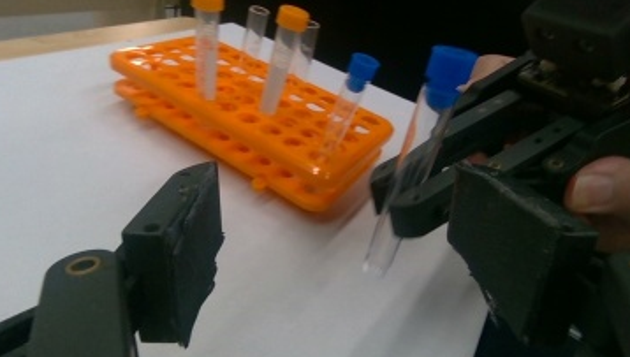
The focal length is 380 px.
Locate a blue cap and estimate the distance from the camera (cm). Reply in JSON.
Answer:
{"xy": [363, 69], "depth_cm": 23.0}

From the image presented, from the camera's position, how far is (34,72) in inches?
14.63

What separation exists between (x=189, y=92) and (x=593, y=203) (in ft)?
0.910

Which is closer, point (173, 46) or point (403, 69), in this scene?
point (173, 46)

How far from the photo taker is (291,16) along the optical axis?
26.3cm

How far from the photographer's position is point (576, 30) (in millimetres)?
165

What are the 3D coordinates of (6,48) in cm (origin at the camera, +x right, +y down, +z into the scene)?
(-37.3, -15.7, 44.2)

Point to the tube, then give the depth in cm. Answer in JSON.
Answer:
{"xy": [416, 148], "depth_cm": 15.8}

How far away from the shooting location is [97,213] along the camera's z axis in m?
0.251

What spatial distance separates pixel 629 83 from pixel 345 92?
0.137 metres

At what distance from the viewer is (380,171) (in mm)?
180

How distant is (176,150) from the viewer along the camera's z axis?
0.327m

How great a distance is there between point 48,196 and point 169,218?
0.238 meters

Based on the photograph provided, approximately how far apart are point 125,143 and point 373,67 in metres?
0.218

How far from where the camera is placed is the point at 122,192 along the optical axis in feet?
0.894

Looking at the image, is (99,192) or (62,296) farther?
(99,192)

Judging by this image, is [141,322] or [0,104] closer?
[141,322]

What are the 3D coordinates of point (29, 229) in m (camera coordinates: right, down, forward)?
(-0.179, 0.032, 0.228)

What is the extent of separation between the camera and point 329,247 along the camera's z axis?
0.915ft
